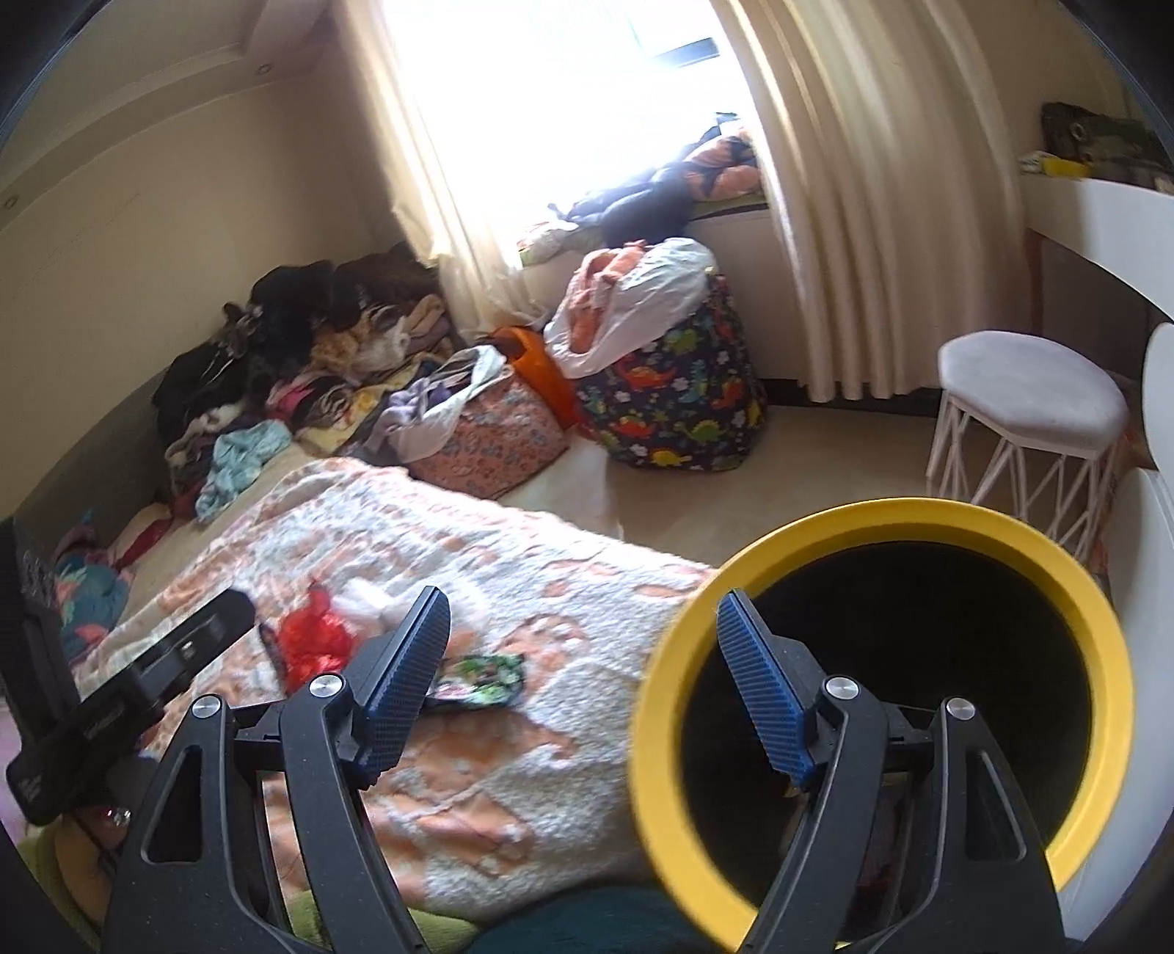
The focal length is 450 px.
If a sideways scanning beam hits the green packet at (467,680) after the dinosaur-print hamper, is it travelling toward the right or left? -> left
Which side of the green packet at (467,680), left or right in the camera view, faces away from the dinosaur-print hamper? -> left
